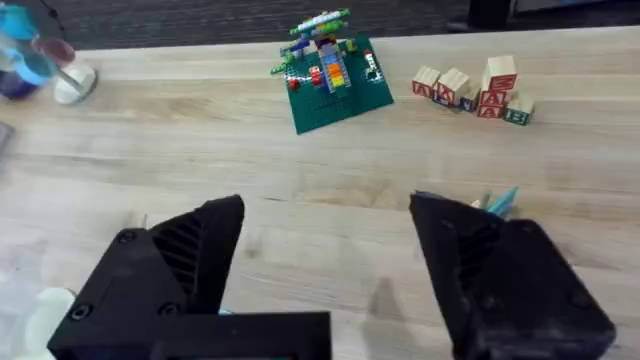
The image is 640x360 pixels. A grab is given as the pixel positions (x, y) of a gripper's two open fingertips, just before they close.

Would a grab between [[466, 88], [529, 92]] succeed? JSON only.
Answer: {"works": true}

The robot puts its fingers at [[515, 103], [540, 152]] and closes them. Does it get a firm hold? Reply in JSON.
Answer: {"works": false, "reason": "finger_hits_object"}

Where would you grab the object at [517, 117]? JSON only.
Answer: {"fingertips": [[475, 78], [519, 81]]}

